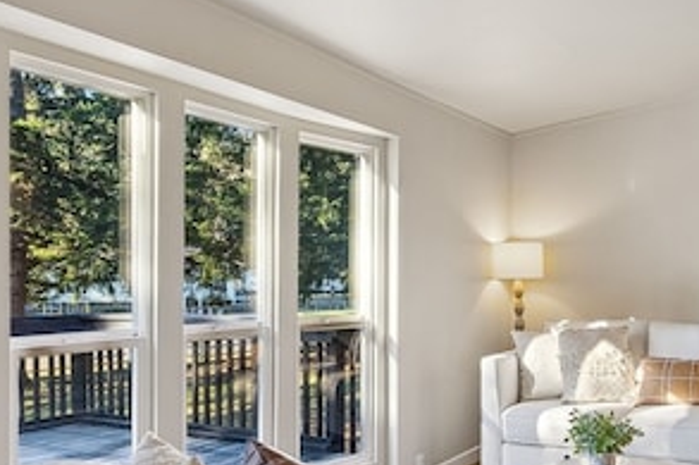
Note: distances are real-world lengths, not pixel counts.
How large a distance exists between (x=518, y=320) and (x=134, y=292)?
2951 millimetres

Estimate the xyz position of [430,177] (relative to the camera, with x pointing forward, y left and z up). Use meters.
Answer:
(4.32, -0.52, 0.33)

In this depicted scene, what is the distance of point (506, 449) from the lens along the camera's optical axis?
383 cm

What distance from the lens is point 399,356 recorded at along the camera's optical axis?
3.98m

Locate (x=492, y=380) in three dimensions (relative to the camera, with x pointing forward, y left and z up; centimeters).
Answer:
(398, -84, -87)

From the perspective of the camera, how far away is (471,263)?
4.69m

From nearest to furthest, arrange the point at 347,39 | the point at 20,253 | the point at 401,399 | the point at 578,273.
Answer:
the point at 20,253 → the point at 347,39 → the point at 401,399 → the point at 578,273

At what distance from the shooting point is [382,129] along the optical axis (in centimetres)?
394

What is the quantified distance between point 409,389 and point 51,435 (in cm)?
193

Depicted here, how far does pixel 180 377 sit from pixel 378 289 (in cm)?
131

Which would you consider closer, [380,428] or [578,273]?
[380,428]

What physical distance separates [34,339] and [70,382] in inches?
9.3

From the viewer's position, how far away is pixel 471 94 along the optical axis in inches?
168

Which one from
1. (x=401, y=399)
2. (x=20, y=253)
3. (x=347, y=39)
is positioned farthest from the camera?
(x=401, y=399)

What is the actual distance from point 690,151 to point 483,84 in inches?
64.0

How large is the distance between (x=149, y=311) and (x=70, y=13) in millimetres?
1126

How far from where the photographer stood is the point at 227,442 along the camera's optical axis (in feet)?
11.0

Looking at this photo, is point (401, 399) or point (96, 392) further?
point (401, 399)

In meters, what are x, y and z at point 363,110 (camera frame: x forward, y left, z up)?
(3.78, -0.10, 0.63)

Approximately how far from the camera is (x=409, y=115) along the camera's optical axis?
4.15 meters

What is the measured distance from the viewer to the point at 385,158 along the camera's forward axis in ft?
13.5

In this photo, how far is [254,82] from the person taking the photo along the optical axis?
3159 millimetres

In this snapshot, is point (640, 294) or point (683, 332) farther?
point (640, 294)
